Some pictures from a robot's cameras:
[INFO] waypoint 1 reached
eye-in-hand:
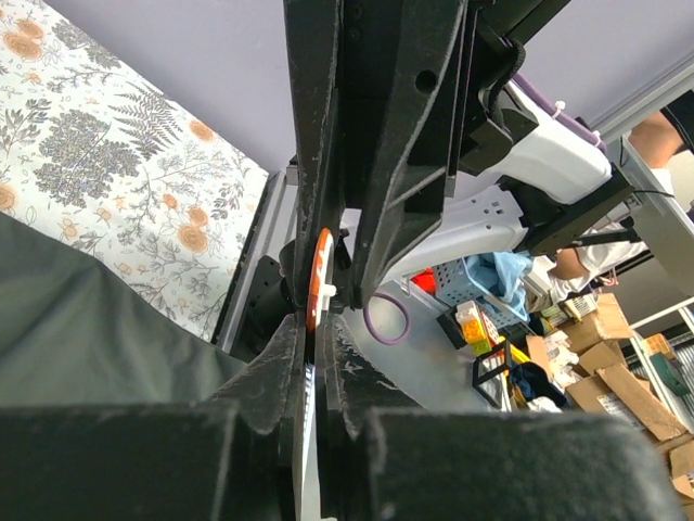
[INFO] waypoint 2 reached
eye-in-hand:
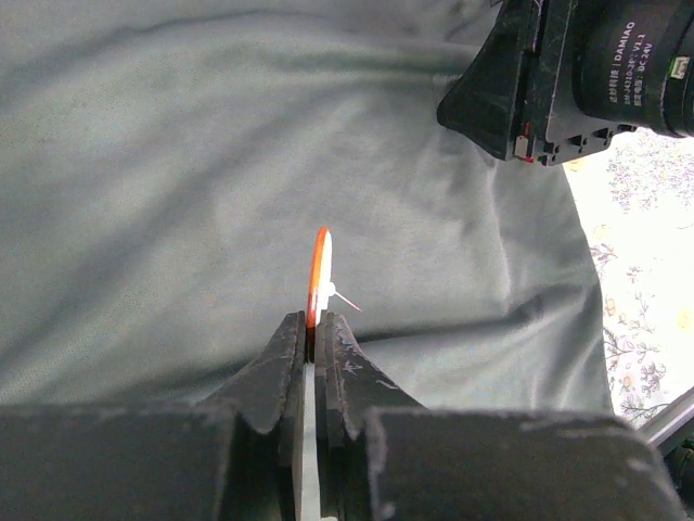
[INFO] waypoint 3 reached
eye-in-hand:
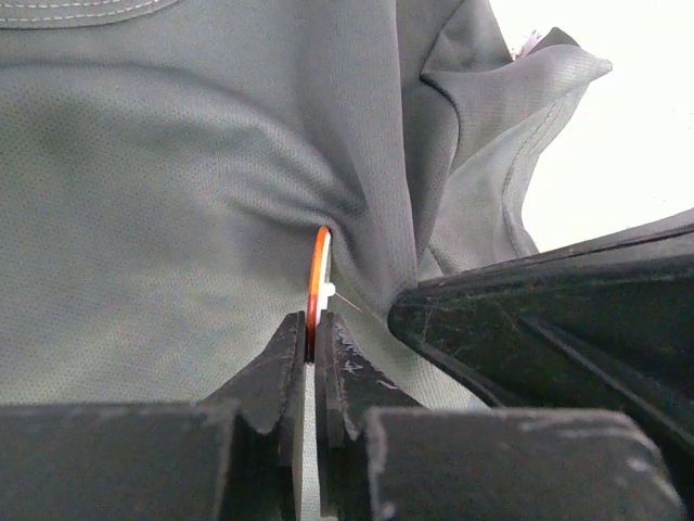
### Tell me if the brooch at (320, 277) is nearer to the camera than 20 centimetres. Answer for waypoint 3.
yes

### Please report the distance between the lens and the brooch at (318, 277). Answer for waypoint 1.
Estimated at 13.3 centimetres.

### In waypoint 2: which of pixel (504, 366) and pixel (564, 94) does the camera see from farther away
Pixel (504, 366) is the farther one.

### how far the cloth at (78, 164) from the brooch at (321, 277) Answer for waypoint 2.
~14.7 centimetres

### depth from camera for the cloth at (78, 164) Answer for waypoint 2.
20.6 centimetres or so.

